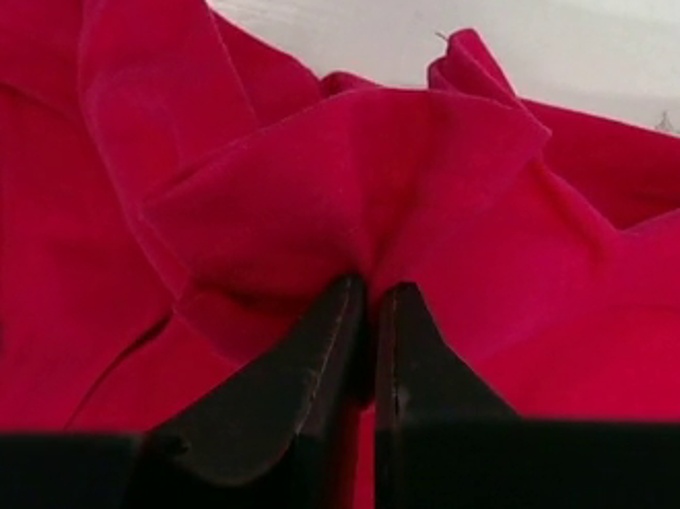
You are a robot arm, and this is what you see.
i need the depth for pixel (561, 240)
Answer in m. No need to be exact.

0.22

Of the two, pixel (104, 242) and pixel (221, 277), which is closest to the camera?

pixel (221, 277)

Which of these is closer to the viewer: pixel (42, 324) or pixel (108, 466)?

pixel (108, 466)

If I drew a straight line from pixel (180, 363) to pixel (108, 466), how long would it be, in m? No need to be exact.

0.23

What's the camera depth reading for pixel (180, 363), in m? No need to be exact.

0.26

depth from camera for pixel (3, 413)
Answer in m. No need to be exact.

0.26

